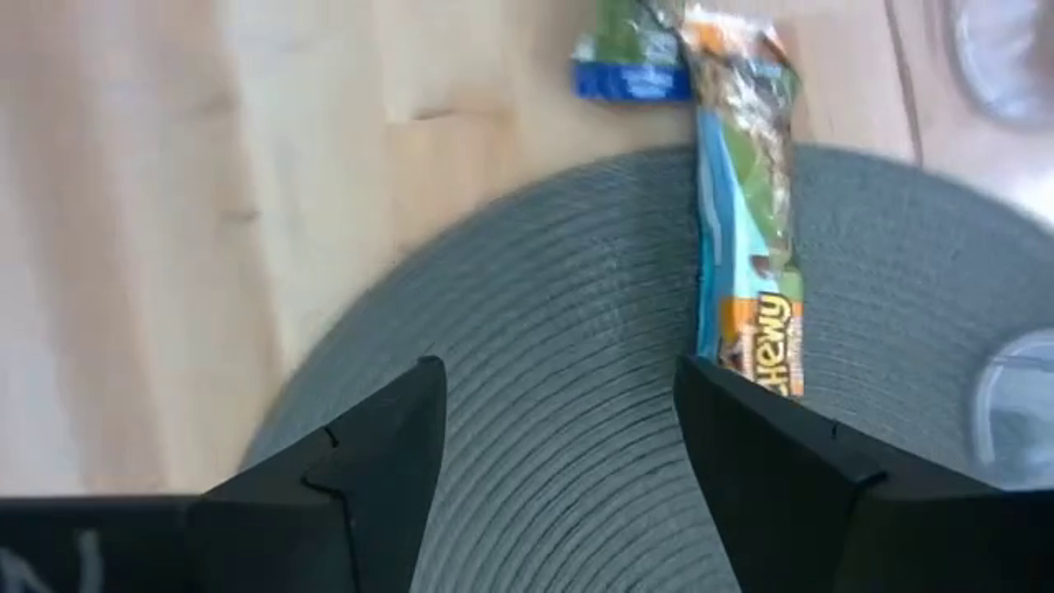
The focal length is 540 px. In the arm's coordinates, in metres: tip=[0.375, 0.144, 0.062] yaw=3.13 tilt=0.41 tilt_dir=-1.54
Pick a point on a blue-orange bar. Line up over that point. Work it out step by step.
Blue-orange bar: at (750, 280)
Going straight down, the gripper lands at: (560, 361)
Error right in the image ≈ 0.055 m
Error up in the image ≈ 0.026 m
Image right, in the arm's axes = (cos(yaw), sin(yaw)) = (cos(3.13), sin(3.13)) = (-1.000, 0.012)
Image up, in the arm's axes = (-sin(yaw), cos(yaw)) = (-0.012, -1.000)
Move = error right × image right + error up × image up = 0.055 × (-1.000, 0.012) + 0.026 × (-0.012, -1.000) = (-0.055, -0.025) m
Target = tip + move = (0.375, 0.144) + (-0.055, -0.025) = (0.320, 0.119) m
Length of the move = √((-0.055)² + (-0.025)²) = 0.060 m
Lined up before the move (within 0.02 m)? 0.060 ≥ 0.02, so no
